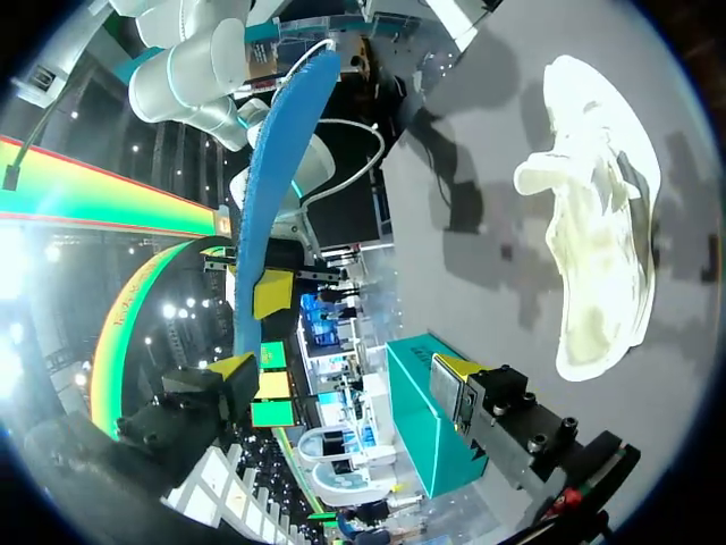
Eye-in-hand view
Give me the depth of the spot at pixel (361, 419). A rough figure will do. Use a full sentence.
Answer:
Relative to the camera, the spot at pixel (361, 419) sits at a depth of 529 centimetres.
How far away from the viewer does the spot at pixel (278, 458) sit? A rough figure will do. Use a full sentence.
Answer:
Measured from the camera, the spot at pixel (278, 458) is 587 centimetres away.
Depth estimate for the spot at pixel (539, 395), please. A rough figure will do. Use a full sentence.
Answer:
The camera is separated from the spot at pixel (539, 395) by 25 centimetres.
Tell me how far into the scene the spot at pixel (478, 270) sits, measured from the camera. A rough figure will do. Use a full sentence.
Answer:
In this image, the depth of the spot at pixel (478, 270) is roughly 41 centimetres.
The spot at pixel (470, 219) is how far from the camera? A rough figure will do. Use a full sentence.
Answer:
From the lens, the spot at pixel (470, 219) is about 41 centimetres away.
I'm trying to tell which is farther from the camera, the spot at pixel (403, 438) or the spot at pixel (216, 184). Use a full sentence.
Answer:
Of the spot at pixel (403, 438) and the spot at pixel (216, 184), the camera is farther from the spot at pixel (216, 184).
